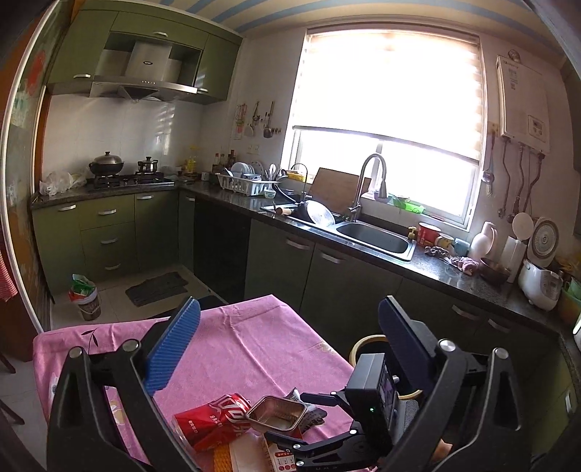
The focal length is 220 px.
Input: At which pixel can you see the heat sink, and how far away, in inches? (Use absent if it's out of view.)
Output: absent
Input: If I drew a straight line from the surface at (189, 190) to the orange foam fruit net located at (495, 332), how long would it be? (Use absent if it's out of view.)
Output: absent
Input: How far away from the viewer does the surface at (404, 268) sit?
Output: 29.5 in
Input: what depth is the surface at (120, 217) at
Output: 51.6 in
